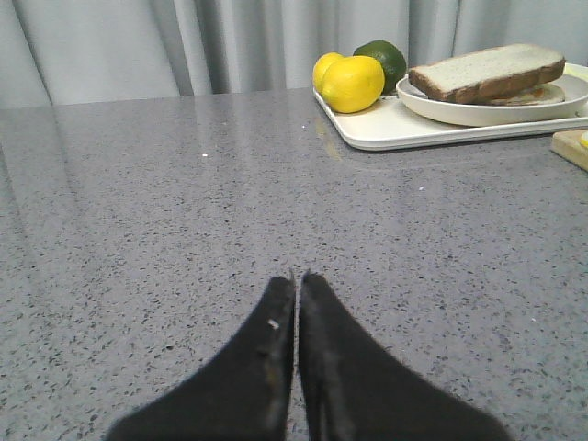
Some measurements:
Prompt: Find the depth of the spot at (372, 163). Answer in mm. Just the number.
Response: 393

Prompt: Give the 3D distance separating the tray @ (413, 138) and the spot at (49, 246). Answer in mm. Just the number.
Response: 304

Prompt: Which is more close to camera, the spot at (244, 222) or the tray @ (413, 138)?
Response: spot at (244, 222)

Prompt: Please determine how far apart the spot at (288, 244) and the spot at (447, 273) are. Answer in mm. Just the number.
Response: 95

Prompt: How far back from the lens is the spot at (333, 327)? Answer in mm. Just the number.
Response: 87

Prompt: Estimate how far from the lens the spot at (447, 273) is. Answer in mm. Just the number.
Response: 242

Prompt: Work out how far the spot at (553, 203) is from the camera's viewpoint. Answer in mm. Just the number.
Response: 302

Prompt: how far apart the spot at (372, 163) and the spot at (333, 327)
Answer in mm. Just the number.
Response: 317

